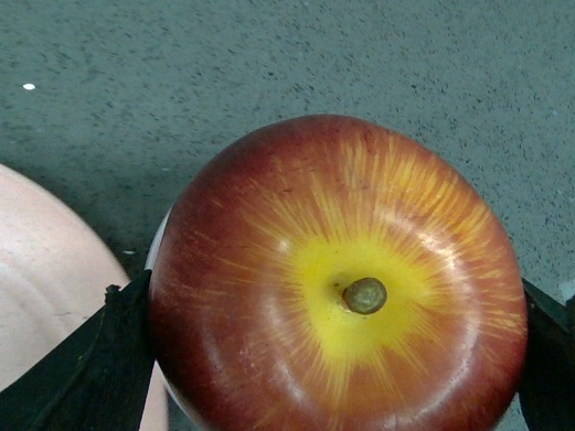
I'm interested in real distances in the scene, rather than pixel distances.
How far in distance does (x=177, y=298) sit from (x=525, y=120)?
280mm

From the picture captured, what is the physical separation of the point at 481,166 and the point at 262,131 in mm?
209

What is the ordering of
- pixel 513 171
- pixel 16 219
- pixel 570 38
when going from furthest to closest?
pixel 570 38 > pixel 513 171 > pixel 16 219

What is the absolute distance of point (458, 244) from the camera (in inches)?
3.06

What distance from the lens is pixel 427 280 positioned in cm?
7.6

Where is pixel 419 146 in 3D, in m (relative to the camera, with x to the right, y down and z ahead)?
(0.025, -0.013, 0.085)

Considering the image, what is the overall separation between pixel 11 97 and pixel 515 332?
21.2 centimetres

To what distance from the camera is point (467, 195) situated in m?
0.082

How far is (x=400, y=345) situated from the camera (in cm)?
7.4

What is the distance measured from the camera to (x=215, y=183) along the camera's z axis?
0.263 feet

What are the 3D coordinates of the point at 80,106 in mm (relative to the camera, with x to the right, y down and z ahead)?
(-96, -51, 202)

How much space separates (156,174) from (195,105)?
45 mm

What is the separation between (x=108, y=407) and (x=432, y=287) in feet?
0.185

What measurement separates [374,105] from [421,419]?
0.693 ft

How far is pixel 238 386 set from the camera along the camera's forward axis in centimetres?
7.1

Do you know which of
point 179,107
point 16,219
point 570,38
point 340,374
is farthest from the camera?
point 570,38

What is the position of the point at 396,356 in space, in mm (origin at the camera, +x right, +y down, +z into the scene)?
(18, 23, 73)

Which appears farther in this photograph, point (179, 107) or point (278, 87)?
point (278, 87)

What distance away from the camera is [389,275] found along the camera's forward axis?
0.075 m

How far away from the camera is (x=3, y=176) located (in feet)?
0.521

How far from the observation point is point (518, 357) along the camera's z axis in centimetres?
8.0

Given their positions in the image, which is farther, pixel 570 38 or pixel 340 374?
pixel 570 38

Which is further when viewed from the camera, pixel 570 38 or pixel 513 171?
pixel 570 38
